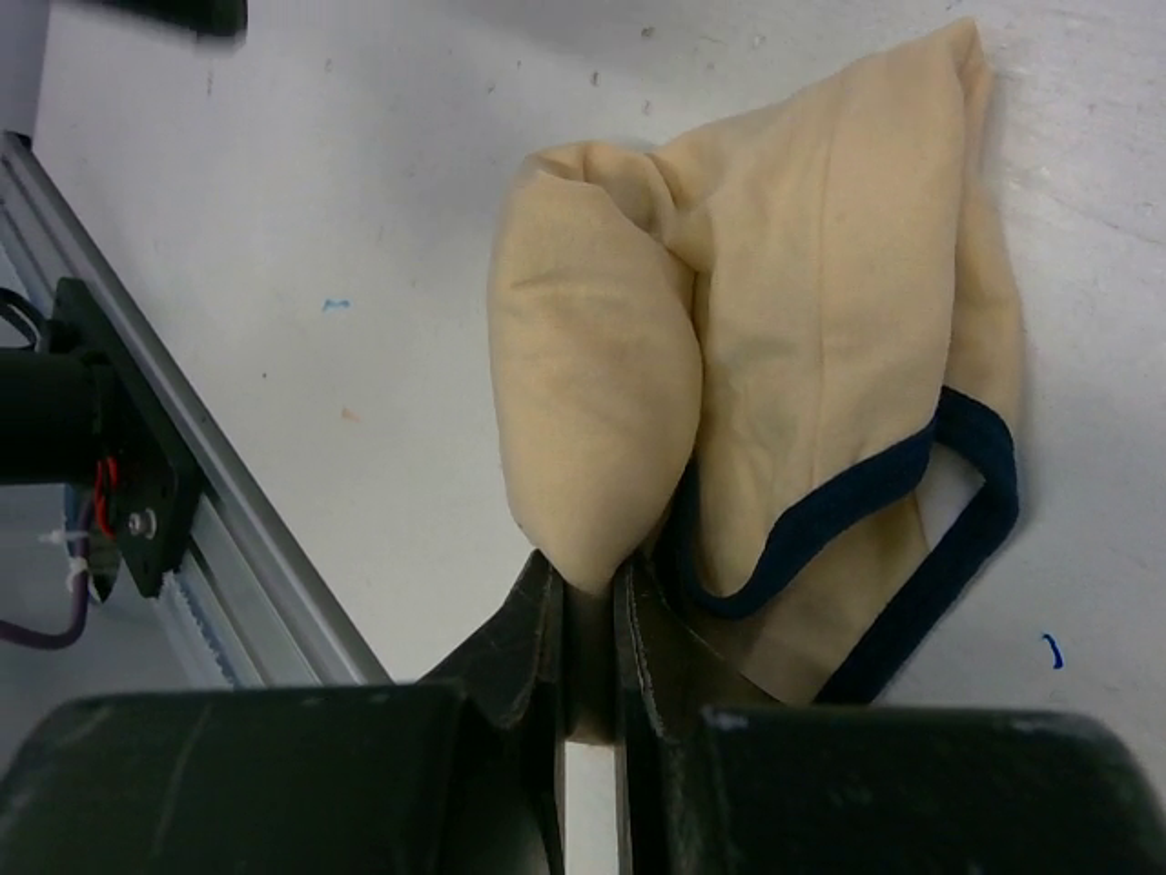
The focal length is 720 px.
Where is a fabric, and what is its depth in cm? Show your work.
Position in the image: (767, 305)
Opposite edges: (498, 411), (1021, 347)
Size in the image = sqrt((1021 - 498)^2 + (411 - 347)^2) = 527 px
Actual size ≈ 8.5 cm
Distance from the camera = focal length * actual size / size in the image = 720 * 8.5 / 527 = 11.6 cm
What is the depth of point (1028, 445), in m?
0.109
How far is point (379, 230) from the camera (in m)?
0.220
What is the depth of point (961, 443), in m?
0.109
